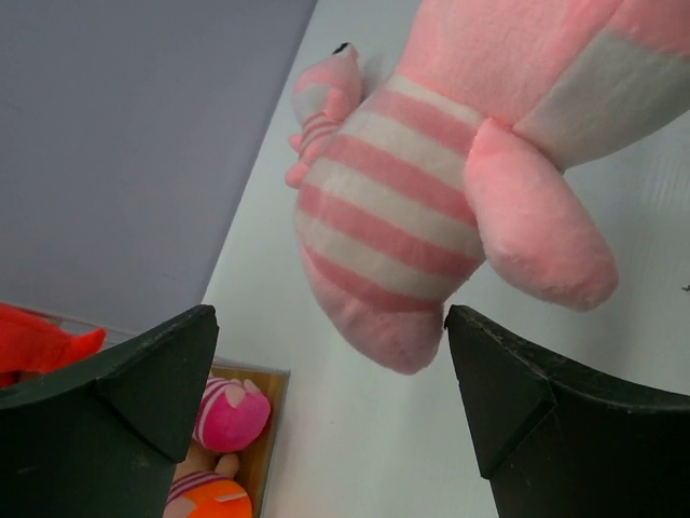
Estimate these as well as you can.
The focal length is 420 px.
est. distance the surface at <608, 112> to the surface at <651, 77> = 1 cm
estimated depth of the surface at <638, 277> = 29 cm
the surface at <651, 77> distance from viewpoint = 9 cm
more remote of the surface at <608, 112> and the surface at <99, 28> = the surface at <99, 28>
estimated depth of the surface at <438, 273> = 13 cm
